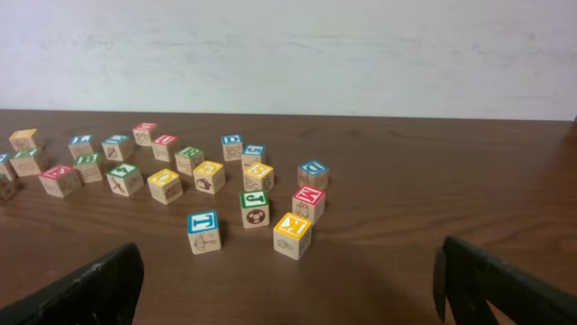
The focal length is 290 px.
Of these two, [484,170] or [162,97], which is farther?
[162,97]

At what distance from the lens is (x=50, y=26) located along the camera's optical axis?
21.71 inches

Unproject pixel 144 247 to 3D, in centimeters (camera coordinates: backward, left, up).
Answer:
(-31.1, 15.1, -9.3)

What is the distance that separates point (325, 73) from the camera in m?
0.564

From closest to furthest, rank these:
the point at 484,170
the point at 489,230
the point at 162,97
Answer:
the point at 489,230 < the point at 484,170 < the point at 162,97

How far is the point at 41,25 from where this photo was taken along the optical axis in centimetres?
55.2

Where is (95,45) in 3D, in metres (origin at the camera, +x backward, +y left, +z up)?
(-0.564, 0.371, 0.225)

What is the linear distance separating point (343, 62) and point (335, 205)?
30.5cm

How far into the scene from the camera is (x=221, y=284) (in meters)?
0.273

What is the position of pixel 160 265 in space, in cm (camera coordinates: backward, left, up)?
(-29.1, 12.6, -10.5)

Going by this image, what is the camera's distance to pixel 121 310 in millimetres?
79

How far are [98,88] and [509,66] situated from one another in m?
0.812

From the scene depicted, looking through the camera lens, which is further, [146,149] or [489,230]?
[146,149]

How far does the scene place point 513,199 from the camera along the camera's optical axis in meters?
0.376

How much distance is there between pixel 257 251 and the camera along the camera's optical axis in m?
0.307

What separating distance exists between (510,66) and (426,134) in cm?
19.9

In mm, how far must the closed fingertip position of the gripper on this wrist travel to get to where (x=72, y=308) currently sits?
56

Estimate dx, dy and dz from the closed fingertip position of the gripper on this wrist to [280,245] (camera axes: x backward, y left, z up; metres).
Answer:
(-0.205, 0.005, -0.051)

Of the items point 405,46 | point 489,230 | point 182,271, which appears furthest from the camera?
point 405,46

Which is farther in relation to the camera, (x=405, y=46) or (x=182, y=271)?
(x=405, y=46)

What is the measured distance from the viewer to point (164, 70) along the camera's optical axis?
0.583 meters

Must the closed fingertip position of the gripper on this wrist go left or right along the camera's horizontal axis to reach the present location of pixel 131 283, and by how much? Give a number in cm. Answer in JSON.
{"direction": "left", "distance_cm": 4.4}

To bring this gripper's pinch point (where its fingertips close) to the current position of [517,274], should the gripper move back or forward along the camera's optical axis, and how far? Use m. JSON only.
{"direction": "back", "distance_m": 0.029}

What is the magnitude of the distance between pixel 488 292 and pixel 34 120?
791 mm

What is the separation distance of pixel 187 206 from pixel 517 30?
611 mm

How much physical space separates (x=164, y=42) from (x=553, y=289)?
2.045ft

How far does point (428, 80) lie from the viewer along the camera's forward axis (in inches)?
21.96
